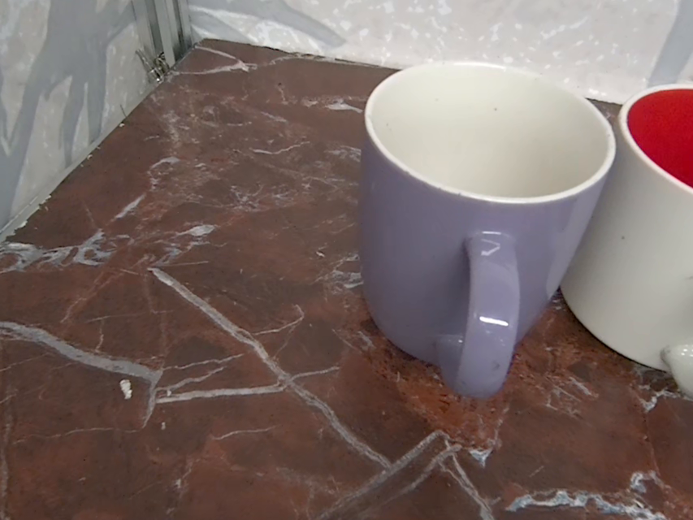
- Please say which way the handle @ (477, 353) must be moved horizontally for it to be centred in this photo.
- Left
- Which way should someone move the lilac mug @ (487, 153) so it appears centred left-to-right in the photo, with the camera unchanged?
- Left
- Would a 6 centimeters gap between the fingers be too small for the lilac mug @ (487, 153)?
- Yes
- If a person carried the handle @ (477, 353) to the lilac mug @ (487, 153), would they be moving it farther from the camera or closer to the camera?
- Farther
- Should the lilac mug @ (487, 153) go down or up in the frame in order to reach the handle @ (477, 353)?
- Down
